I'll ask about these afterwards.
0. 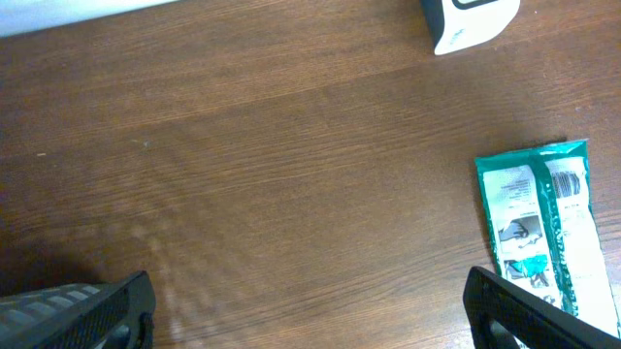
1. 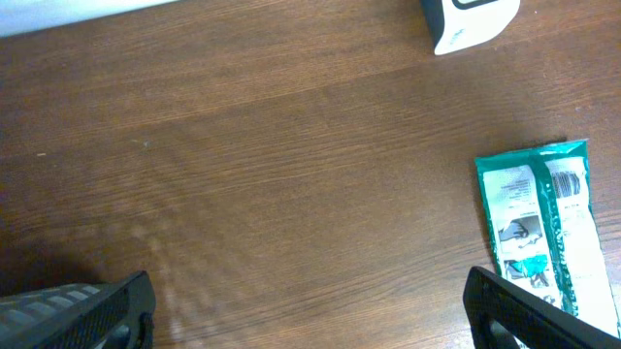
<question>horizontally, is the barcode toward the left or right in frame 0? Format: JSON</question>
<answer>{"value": "right"}</answer>
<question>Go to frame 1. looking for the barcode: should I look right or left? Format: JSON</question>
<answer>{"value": "right"}</answer>
